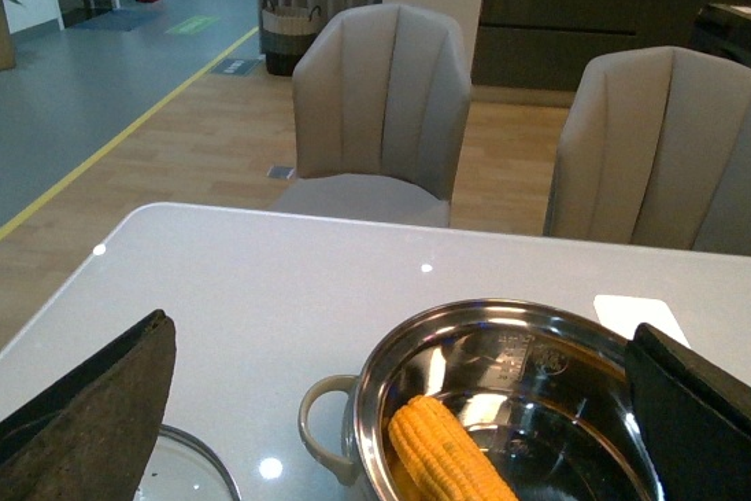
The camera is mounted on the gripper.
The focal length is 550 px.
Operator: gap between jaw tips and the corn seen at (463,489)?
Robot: It measures 28.7 centimetres.
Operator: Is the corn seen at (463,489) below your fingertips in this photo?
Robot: Yes.
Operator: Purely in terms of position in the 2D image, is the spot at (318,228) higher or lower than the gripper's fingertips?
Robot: In the 2D image, the spot at (318,228) appears higher than the gripper's fingertips.
